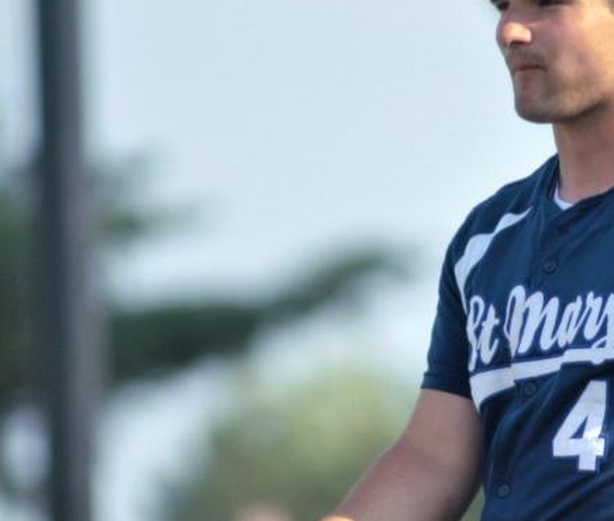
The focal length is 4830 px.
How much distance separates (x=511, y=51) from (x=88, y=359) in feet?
32.3

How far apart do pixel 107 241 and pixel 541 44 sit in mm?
40855

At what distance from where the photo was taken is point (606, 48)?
27.3 feet

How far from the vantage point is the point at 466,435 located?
29.0 ft

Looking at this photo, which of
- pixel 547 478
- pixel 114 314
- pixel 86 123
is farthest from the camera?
pixel 114 314

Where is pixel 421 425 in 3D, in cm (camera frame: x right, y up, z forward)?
(21, -31, 890)

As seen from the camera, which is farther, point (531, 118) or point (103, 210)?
point (103, 210)

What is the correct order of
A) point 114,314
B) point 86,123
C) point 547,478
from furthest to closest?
point 114,314 > point 86,123 > point 547,478

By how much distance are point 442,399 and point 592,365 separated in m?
0.95

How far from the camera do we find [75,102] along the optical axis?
18076 mm

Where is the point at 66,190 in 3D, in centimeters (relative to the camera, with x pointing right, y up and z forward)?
(-90, 26, 1804)

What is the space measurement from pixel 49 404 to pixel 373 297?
108ft

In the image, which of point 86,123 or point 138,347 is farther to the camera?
point 138,347

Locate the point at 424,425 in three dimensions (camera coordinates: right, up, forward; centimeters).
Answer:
(22, -30, 889)

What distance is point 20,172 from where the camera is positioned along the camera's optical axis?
32484mm

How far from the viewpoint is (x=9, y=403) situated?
4654cm

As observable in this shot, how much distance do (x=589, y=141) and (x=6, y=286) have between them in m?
39.4

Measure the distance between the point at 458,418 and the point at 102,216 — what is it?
3945 cm

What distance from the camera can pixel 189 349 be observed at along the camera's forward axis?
1930 inches

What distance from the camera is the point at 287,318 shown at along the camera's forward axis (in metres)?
49.7

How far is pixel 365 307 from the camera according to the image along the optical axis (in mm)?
50782

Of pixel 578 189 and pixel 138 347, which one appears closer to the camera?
pixel 578 189

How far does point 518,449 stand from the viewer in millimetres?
8222
